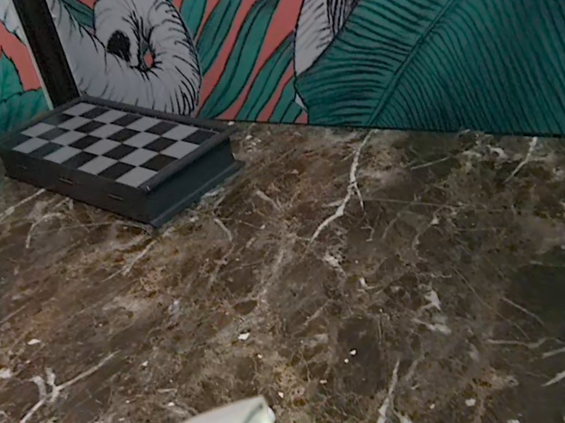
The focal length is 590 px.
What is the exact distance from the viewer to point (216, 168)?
59.7 cm

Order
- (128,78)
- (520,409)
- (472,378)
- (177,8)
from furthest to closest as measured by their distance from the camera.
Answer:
(128,78) → (177,8) → (472,378) → (520,409)

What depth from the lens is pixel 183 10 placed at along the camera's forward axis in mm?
782

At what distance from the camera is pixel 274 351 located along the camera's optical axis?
0.389 m

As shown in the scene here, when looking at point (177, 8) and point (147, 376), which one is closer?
point (147, 376)

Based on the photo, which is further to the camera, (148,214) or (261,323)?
(148,214)

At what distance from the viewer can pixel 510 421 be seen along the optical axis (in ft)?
1.005

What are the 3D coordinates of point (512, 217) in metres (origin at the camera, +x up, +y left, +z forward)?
(-0.006, -0.189, 0.467)

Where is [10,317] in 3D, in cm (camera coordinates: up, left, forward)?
(-7.9, 20.6, 47.1)

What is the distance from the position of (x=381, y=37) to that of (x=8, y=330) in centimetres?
47.2

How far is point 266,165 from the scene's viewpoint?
61.6cm

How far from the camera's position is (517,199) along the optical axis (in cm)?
48.8

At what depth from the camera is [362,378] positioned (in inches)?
13.89

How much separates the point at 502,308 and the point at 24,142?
0.516 meters

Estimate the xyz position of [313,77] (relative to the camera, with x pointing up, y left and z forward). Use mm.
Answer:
(150, -42, 747)

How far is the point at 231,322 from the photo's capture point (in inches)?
16.61

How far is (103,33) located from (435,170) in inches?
20.51

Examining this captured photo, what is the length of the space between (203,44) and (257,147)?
0.205 metres

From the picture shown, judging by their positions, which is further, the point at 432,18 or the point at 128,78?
the point at 128,78

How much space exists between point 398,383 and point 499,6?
427mm

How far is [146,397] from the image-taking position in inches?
14.77

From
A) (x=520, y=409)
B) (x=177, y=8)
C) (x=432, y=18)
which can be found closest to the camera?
(x=520, y=409)

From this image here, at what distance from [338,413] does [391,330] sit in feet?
0.241
